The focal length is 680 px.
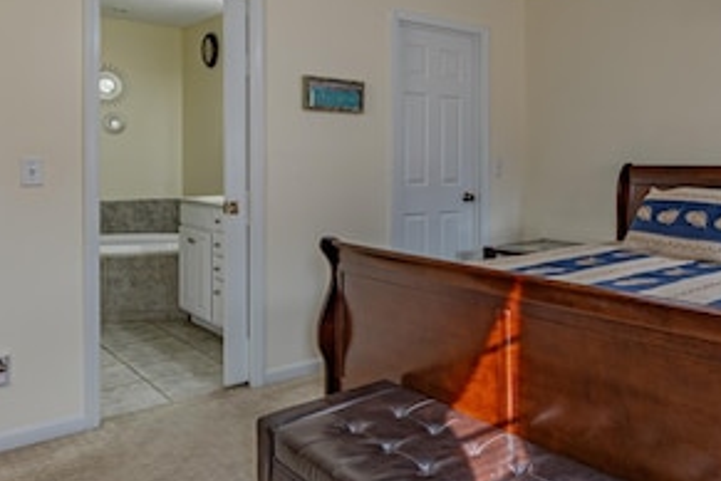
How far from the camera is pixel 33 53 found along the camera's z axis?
126 inches

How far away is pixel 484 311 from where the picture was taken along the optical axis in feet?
7.44

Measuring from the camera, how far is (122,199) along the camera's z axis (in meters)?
6.44

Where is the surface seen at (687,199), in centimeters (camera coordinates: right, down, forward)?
(180, -22, 344)

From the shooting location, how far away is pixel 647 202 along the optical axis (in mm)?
3670

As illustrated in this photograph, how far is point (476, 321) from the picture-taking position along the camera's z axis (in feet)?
7.54

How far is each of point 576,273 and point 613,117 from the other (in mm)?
1932

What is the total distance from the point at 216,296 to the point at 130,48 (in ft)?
9.30

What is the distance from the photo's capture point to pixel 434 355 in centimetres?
248

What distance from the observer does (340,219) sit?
4181 millimetres

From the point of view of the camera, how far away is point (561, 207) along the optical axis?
4.77 m

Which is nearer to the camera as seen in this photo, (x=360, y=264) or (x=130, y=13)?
(x=360, y=264)

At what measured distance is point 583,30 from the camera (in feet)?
14.6

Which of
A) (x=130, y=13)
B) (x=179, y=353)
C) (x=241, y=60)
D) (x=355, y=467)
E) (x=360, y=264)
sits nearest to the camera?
(x=355, y=467)

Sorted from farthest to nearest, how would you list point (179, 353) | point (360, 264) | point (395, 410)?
point (179, 353), point (360, 264), point (395, 410)

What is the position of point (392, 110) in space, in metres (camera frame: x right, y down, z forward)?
(0.23, -0.84, 4.30)

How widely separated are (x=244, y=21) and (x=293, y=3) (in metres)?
0.30

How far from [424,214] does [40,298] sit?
7.44ft

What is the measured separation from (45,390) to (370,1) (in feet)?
8.75

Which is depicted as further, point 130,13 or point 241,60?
point 130,13

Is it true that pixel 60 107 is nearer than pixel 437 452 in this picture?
No

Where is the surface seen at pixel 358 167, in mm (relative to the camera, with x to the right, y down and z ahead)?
(16, -460, 4211)

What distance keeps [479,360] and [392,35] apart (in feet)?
8.55
